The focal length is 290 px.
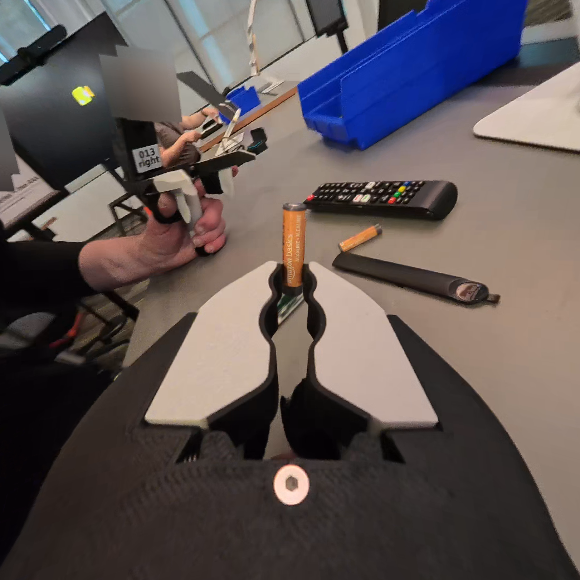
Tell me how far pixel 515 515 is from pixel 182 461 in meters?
0.061

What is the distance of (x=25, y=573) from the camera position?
0.144ft

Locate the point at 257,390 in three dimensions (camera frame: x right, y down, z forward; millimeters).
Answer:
(-8, 24, 70)

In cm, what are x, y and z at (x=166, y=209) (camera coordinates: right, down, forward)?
(-14.7, -9.6, 34.5)

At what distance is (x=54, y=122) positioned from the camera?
10.141ft

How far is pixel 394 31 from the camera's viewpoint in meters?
0.521

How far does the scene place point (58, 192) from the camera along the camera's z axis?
724mm

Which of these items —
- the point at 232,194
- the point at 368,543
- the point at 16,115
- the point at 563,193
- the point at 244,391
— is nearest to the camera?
the point at 368,543

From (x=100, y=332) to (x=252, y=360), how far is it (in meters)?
2.526

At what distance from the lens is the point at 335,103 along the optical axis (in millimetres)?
558

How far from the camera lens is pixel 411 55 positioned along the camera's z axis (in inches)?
14.61

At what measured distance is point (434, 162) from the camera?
0.320m

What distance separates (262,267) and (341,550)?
9.2 centimetres

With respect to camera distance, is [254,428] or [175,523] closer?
[175,523]

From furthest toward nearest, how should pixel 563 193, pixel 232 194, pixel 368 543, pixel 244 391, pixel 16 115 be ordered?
1. pixel 16 115
2. pixel 232 194
3. pixel 563 193
4. pixel 244 391
5. pixel 368 543

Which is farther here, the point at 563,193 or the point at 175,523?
the point at 563,193

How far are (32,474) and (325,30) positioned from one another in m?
2.116

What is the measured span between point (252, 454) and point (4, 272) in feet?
1.334

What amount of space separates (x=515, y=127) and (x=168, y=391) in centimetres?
38.7

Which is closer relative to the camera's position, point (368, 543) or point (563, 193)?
point (368, 543)

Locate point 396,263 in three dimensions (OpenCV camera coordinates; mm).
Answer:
(87, -21, 233)

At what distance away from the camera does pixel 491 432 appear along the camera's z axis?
6.2cm

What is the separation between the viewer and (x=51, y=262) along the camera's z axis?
0.418m
